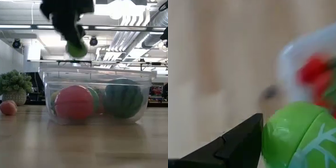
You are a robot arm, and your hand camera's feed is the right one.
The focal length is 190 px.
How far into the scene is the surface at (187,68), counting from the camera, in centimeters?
Around 29 centimeters.
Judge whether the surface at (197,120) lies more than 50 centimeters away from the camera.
nope
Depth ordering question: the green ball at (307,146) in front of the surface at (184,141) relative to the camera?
yep
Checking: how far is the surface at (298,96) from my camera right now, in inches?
Approximately 10 inches.
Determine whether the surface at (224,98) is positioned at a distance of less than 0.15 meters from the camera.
nope
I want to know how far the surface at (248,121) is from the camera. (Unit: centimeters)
Roughly 9 centimeters from the viewpoint.
